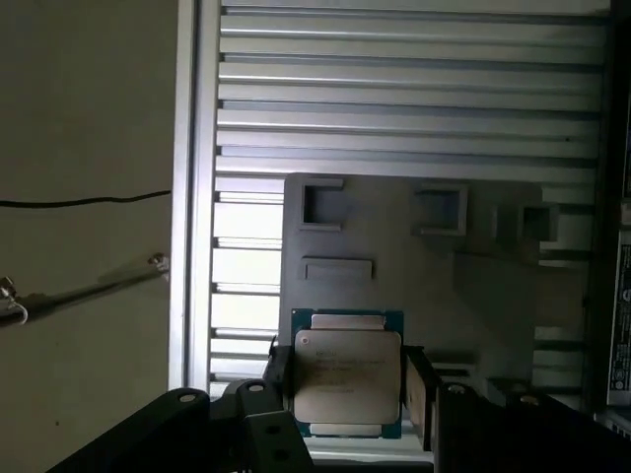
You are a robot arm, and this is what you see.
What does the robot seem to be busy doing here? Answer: Picking up or placing a computer part.
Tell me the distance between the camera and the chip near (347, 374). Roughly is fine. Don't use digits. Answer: One hundred fifty-five millimetres.
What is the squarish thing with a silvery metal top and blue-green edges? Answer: It looks like a computer processor with a metal lid.
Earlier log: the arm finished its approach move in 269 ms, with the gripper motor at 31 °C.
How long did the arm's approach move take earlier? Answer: The approach move took 269 ms.
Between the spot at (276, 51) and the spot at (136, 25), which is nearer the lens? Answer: The spot at (276, 51).
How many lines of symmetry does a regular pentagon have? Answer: A regular pentagon has five lines of symmetry.
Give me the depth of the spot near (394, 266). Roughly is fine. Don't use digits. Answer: Three hundred twenty-nine millimetres.
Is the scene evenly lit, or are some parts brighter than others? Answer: The lighting is uneven, with a bright glare on the slatted surface and dim areas around it.
